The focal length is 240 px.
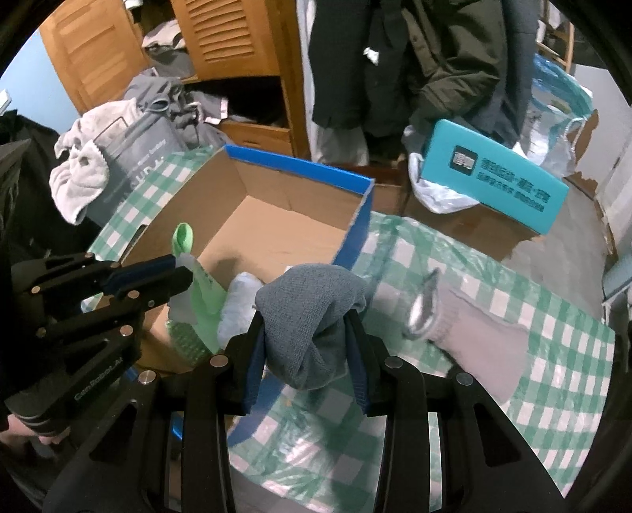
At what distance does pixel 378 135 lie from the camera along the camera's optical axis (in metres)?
0.499

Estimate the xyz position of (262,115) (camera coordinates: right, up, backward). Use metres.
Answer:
(-0.195, 0.623, -0.950)

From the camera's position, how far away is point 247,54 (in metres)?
0.524

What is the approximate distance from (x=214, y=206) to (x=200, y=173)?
0.204 feet

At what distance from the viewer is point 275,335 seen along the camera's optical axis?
100 millimetres

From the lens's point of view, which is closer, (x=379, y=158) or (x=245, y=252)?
(x=245, y=252)

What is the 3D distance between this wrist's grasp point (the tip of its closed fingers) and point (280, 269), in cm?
20.3

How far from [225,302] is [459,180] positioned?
0.470m

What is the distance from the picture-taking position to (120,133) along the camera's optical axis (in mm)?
404

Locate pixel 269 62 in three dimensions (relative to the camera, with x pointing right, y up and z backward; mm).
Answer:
(-104, 549, -527)

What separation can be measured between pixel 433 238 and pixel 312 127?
507 millimetres

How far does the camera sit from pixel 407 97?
0.443 m

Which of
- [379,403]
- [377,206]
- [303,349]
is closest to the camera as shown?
[379,403]

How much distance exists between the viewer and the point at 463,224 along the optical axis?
1.629ft

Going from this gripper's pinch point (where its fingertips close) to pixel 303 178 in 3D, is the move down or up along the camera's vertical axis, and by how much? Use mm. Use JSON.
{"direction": "up", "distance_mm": 132}

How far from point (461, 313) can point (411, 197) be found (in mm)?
459

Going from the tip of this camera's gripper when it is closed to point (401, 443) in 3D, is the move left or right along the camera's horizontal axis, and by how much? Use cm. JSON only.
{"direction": "right", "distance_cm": 2.2}

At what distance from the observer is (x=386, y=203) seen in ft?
2.264

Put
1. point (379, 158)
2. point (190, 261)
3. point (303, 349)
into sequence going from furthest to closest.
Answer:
point (379, 158) → point (190, 261) → point (303, 349)

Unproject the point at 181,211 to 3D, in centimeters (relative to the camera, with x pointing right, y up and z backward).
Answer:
(-17.1, 5.9, -29.9)

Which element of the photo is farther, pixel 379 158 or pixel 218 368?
pixel 379 158

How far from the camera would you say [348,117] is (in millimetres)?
489

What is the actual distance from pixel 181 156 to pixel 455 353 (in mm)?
647

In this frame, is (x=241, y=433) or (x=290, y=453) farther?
(x=290, y=453)

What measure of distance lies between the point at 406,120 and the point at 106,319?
2.006 feet

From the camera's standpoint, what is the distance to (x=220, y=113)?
0.823 m

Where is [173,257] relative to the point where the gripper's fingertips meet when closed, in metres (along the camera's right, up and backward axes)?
(-0.093, 0.035, -0.023)
